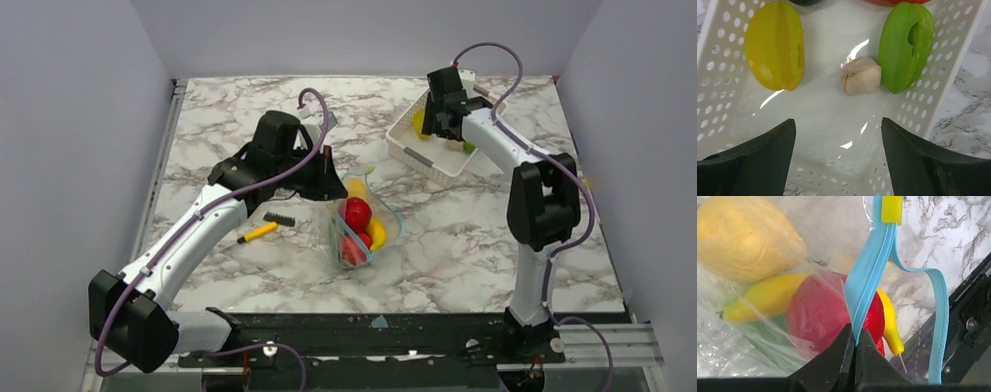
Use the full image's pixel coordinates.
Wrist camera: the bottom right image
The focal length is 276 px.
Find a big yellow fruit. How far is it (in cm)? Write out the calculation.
Location: (742, 237)
Edges: (728, 279), (767, 201)
Size in pixels = sqrt((767 - 728)**2 + (279 - 201)**2) = 87 px
Physical size ~ 7.1 cm
Depth = focal length * physical size / size in pixels = 276 * 7.1 / 87 = 22.5 cm
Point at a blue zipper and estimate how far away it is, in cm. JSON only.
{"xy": [876, 262], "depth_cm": 13.0}
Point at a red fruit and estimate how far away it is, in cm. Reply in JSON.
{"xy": [820, 321], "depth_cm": 18.1}
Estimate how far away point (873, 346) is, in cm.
11.1
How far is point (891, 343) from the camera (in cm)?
26.3
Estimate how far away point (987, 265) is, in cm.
54.2
